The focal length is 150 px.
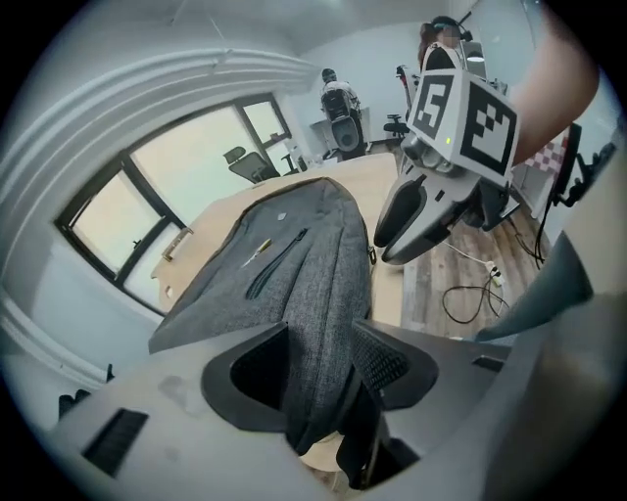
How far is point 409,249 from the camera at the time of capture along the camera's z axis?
141 millimetres

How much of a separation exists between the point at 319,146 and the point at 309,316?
3634mm

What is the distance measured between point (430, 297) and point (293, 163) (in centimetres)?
198.9

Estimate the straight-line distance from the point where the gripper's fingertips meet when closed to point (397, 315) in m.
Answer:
0.10

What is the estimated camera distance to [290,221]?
0.977 feet

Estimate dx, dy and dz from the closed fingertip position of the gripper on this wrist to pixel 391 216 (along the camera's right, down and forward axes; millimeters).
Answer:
(84, -96, 58)

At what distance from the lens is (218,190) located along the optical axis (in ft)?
5.10

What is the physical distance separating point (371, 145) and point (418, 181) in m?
3.68

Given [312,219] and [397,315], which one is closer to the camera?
[397,315]

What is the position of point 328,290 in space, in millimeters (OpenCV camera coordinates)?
(11, 35, 128)

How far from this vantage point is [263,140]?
76.87 inches

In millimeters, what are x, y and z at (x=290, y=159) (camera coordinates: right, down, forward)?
(-328, -1154, 1681)

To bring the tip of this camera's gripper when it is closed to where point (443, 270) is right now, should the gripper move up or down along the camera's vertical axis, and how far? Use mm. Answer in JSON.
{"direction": "down", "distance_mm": 78}

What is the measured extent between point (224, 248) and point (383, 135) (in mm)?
3664

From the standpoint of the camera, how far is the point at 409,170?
5.66 inches

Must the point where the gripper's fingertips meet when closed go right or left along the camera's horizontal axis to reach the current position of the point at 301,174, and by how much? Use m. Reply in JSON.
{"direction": "left", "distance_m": 0.075}

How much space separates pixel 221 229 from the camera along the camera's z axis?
21.08 inches

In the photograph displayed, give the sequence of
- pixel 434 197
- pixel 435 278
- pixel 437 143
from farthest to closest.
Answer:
pixel 435 278 → pixel 434 197 → pixel 437 143

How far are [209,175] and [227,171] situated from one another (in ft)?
0.85

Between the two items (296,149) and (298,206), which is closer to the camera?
(298,206)

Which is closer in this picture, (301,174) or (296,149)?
(301,174)

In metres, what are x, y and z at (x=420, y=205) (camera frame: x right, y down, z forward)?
(0.103, -0.045, 0.125)

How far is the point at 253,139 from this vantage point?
5.919ft

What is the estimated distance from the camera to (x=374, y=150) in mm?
2597

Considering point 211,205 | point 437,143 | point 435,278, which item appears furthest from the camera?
point 211,205

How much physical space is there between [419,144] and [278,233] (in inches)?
10.02

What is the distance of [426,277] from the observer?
32.73 inches
